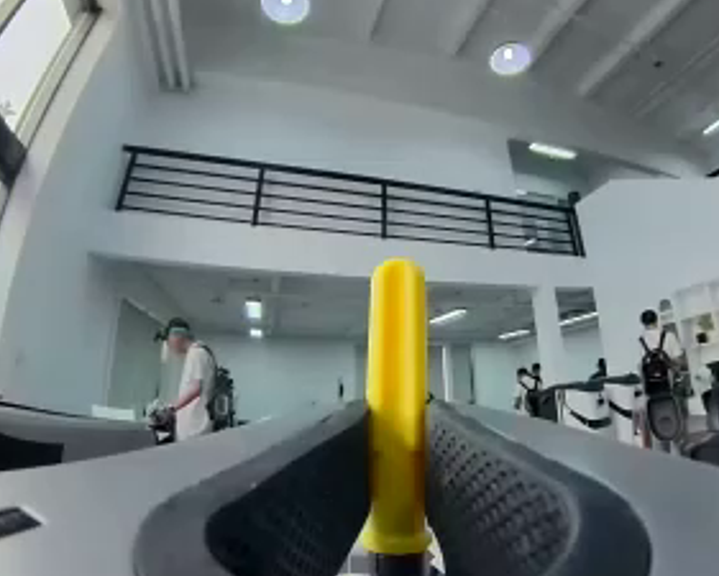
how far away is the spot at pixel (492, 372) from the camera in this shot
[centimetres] 831.4 cm
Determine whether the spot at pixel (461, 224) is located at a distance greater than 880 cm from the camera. No
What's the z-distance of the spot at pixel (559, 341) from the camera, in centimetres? 464.5 cm
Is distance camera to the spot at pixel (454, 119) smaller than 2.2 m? No
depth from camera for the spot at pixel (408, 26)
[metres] 5.007 m
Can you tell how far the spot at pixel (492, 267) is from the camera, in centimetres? 471.8 cm
